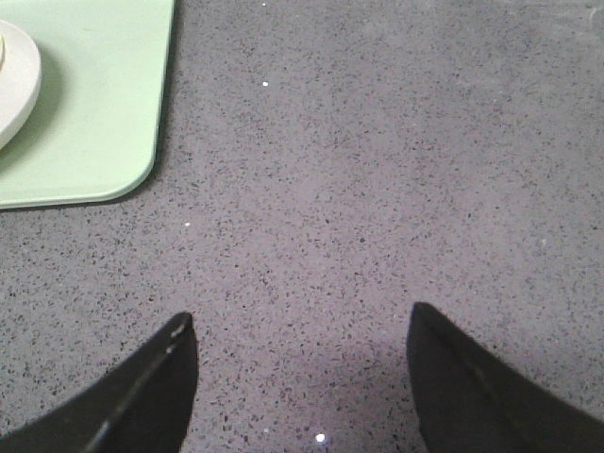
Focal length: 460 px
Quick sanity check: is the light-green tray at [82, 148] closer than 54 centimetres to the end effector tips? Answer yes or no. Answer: Yes.
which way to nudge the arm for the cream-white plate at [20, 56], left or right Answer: I'd say left.
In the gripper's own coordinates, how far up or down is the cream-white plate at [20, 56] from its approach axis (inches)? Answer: The gripper should go 2.3 inches up.
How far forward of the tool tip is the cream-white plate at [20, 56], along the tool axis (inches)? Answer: About 12.4 inches along the axis.
